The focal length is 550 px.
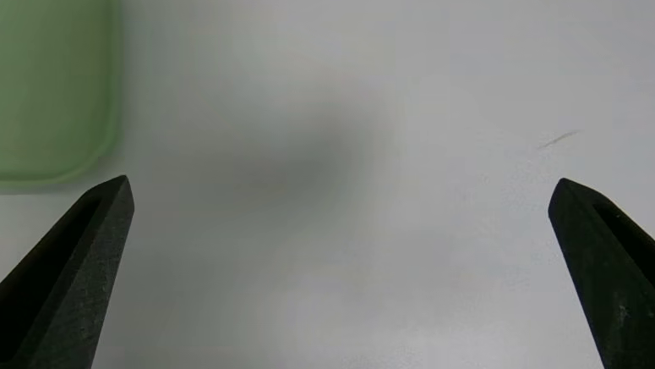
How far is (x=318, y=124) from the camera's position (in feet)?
0.821

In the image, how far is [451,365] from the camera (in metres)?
0.251

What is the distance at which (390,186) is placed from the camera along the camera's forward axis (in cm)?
25.1

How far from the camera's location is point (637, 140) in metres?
0.259

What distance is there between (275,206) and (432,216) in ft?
0.233

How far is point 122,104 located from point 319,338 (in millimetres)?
139

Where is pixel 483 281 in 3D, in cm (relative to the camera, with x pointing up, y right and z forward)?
(-4.4, 7.1, 25.3)

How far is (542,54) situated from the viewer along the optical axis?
10.13 inches

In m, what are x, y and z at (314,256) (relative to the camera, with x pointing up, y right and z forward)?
(-0.033, -0.006, 0.248)

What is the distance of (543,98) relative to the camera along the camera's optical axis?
257 millimetres

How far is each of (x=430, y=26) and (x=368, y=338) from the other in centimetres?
14.4

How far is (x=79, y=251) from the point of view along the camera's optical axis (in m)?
0.090

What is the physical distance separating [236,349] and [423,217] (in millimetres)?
105

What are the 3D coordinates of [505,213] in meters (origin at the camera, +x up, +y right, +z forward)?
(-0.014, 0.080, 0.254)

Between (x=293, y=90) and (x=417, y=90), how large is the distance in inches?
2.20

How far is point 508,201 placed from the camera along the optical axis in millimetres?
254

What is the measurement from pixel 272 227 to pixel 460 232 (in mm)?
85

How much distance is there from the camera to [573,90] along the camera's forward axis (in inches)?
10.14
